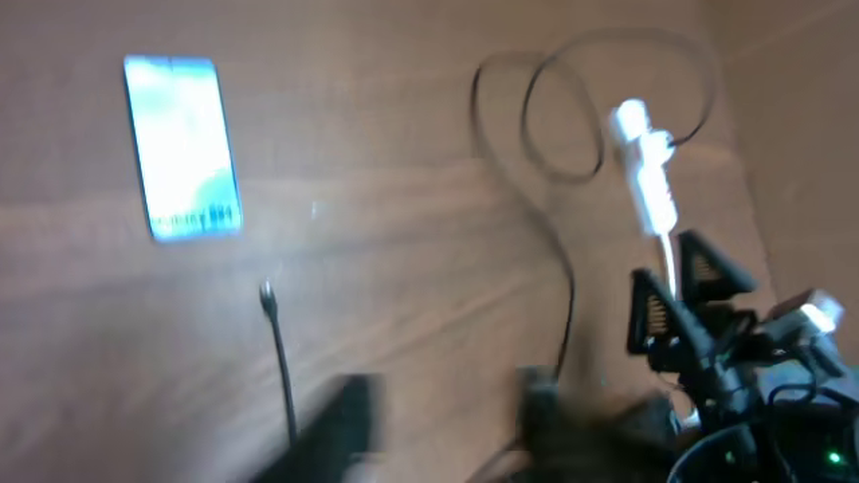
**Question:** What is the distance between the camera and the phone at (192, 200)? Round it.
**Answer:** 15 in.

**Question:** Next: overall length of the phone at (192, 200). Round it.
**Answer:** 7 in.

